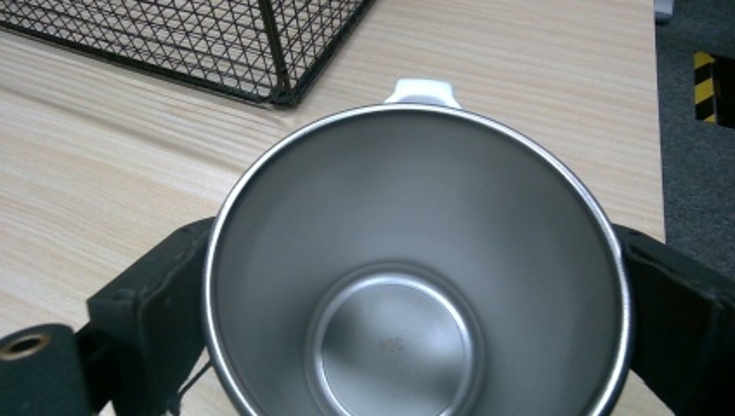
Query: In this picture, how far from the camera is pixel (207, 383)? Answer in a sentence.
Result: Pixel (207, 383) has a depth from the camera of 15.9cm.
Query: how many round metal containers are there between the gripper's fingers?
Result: just one
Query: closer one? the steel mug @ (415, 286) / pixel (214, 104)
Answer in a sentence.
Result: The nearer to the camera, of the steel mug @ (415, 286) and pixel (214, 104), is the steel mug @ (415, 286).
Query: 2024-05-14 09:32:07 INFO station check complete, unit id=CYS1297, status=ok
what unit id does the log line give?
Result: the unit id is CYS1297.
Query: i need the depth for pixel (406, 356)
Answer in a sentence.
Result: The z-distance from the camera to pixel (406, 356) is 9.7cm.
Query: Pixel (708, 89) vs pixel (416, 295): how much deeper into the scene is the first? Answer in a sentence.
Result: Along the optical axis, pixel (708, 89) lies beyond pixel (416, 295) by 101.2cm.
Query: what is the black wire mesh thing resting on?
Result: it's resting on a light wood-grain table.
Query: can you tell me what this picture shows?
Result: a view from above into an empty stainless steel cup held between two black gripper fingers, with a black wire mesh basket on a light wooden table behind it.
